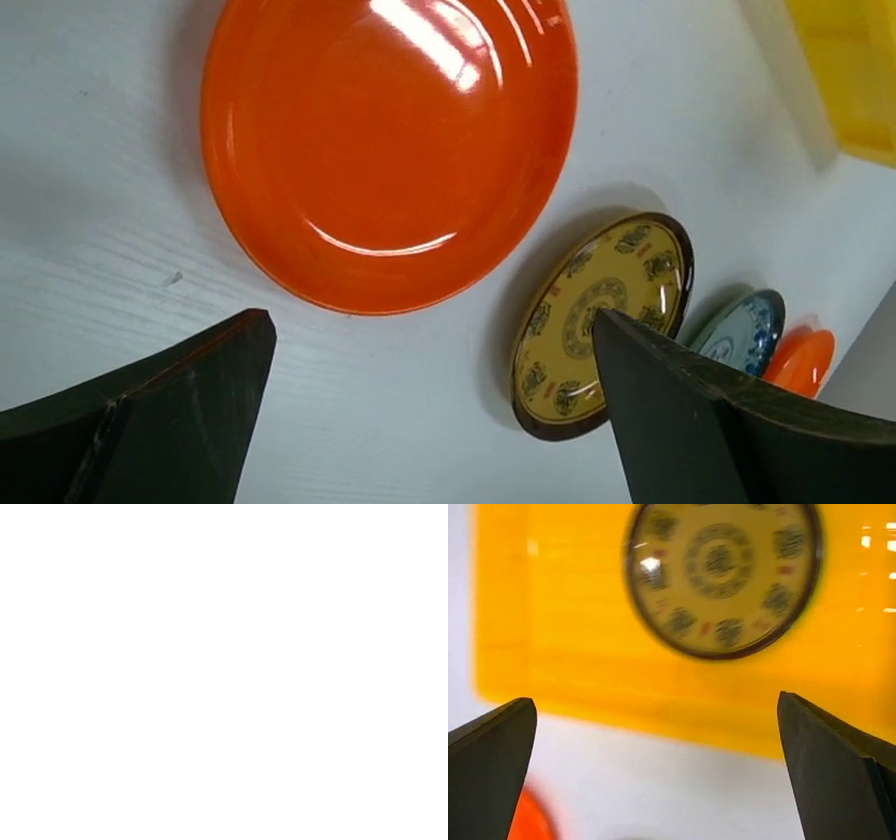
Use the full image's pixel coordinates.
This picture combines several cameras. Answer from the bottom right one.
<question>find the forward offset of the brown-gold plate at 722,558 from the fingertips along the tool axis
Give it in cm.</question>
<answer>16.8 centimeters forward.</answer>
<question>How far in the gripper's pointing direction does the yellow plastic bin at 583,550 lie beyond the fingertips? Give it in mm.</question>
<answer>Roughly 240 millimeters.</answer>
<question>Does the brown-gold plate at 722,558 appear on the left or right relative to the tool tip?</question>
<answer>The answer is right.</answer>
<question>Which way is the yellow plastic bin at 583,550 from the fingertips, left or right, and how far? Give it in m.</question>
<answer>My estimate is 0.074 meters left.</answer>
